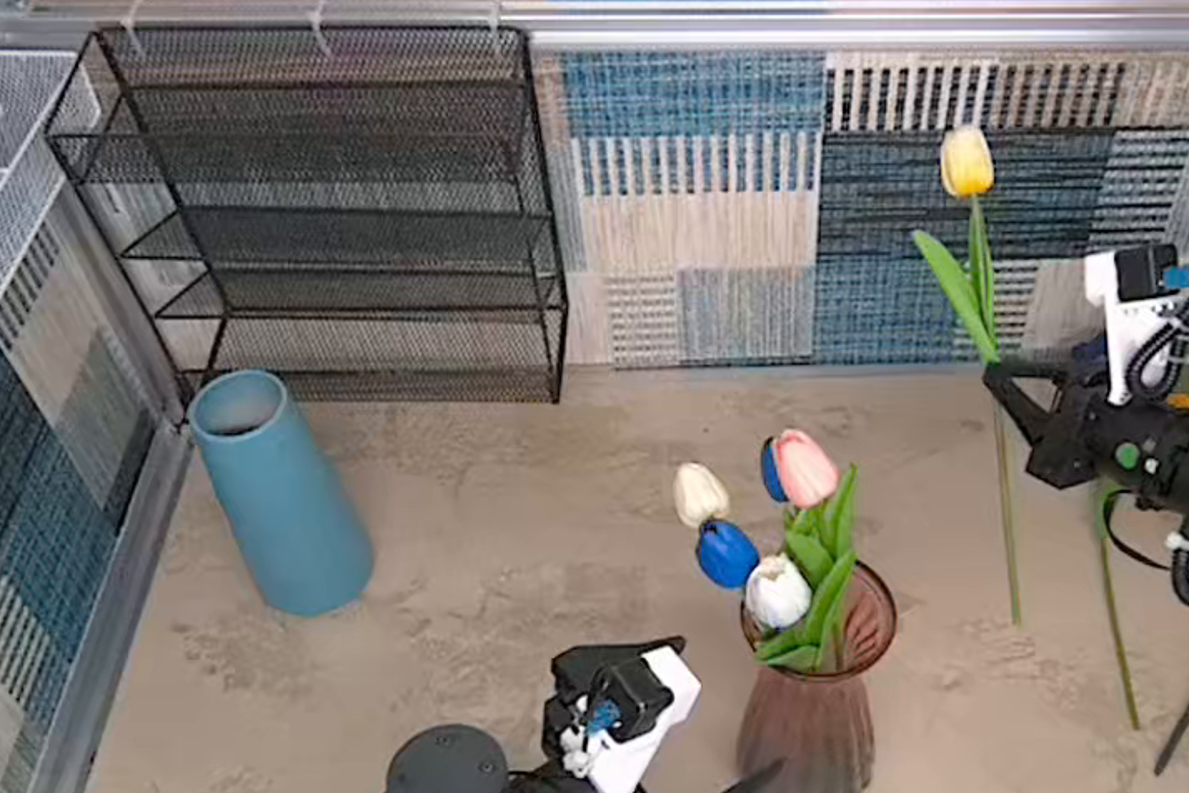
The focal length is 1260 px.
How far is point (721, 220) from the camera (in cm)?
115.2
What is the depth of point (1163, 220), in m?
1.179
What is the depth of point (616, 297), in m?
1.211
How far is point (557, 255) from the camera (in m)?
1.121
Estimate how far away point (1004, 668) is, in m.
1.027
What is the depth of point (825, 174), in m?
1.119
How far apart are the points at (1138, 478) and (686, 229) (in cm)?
54.3
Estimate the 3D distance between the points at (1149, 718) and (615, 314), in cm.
61.2
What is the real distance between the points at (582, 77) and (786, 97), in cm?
17.1
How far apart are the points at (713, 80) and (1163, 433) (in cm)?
50.5
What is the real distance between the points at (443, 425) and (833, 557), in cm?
54.8
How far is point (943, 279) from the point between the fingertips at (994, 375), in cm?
8.0
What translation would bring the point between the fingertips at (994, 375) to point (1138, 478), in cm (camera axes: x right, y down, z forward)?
6.5, 7.2, -9.9
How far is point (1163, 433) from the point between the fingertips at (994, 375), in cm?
14.2
